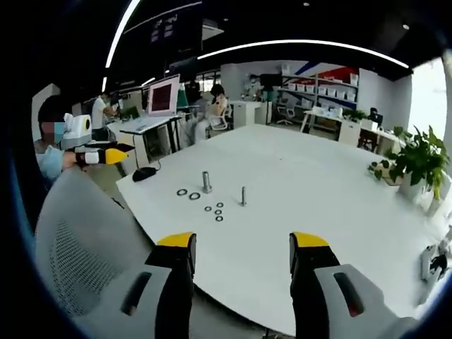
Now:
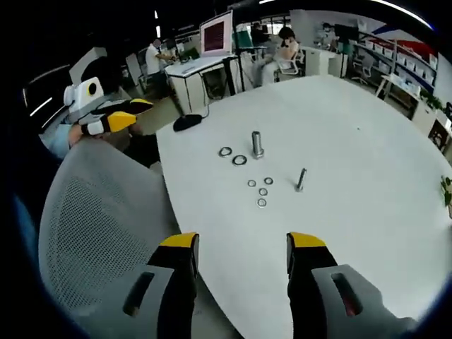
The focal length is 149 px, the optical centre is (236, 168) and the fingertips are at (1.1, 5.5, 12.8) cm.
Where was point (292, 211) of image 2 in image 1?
[243, 219]
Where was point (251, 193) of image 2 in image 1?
[209, 214]
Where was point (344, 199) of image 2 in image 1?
[280, 203]
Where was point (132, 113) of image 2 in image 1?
[123, 151]
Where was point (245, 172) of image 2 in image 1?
[201, 203]
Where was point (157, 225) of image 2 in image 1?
[138, 252]
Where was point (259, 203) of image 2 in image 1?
[217, 219]
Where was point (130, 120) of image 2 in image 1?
[122, 156]
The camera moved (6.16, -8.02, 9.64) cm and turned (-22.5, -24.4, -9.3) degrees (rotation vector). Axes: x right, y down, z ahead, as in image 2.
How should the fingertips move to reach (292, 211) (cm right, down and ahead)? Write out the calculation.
Match in image 1: (243, 219)
Lens distortion: small
With the camera's turn undone = (243, 219) rotated by (22.5, 24.4, 9.3) degrees = (306, 166)
Parallax in y = 166 − 211 = -45 px
Pixels from centre = 166 − 168 = -2 px
Depth = (focal length × move down − pixels from centre × move ahead) / parallax = (149 × (-8.02) − (-2) × 9.64) / (-45) = (-1194.98 − (-19.28)) / (-45) = -1175.7 / (-45) = 26.1 cm
Right of the camera ≈ 10.6 cm
Down from the camera ≈ 8.2 cm
Offset = (right, down, depth) − fingertips = (10.6, 8.2, 26.1) − (1.1, 5.5, 12.8) = (9.5, 2.7, 13.3) cm
Would the fingertips close on that exact spot? no
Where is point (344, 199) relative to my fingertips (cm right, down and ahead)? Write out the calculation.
Match in image 1: (280, 203)
Lens distortion: too large to triangulate
Depth ≈ 24.3 cm
Right of the camera ≈ 22.1 cm
Down from the camera ≈ 6.5 cm
Offset = (right, down, depth) − fingertips = (22.1, 6.5, 24.3) − (1.1, 5.5, 12.8) = (21.0, 1.0, 11.5) cm
Would the fingertips close on that exact spot? no
